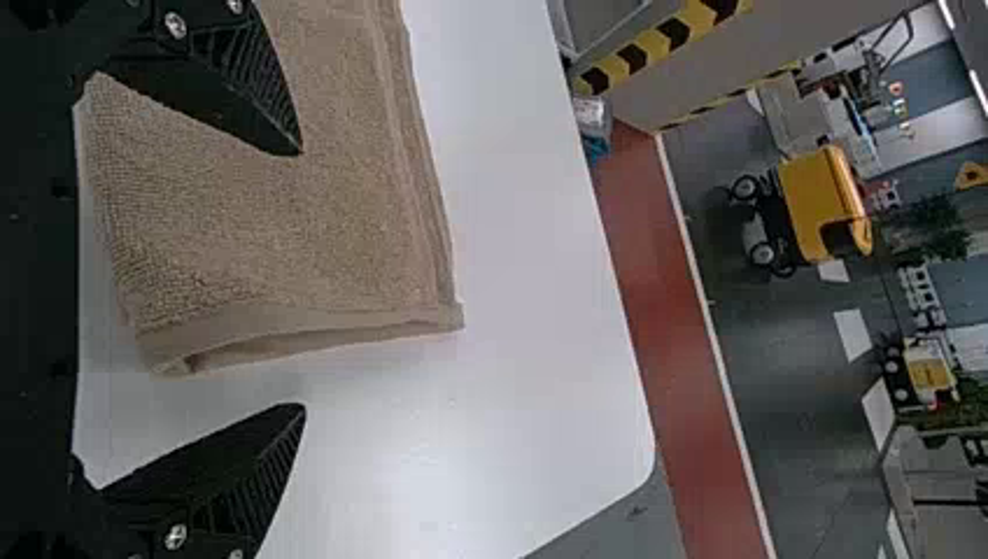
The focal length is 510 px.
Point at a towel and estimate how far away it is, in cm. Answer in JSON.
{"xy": [278, 252], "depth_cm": 23.2}
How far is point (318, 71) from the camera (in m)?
0.277
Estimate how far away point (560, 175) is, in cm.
44.9
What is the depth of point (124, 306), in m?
0.191
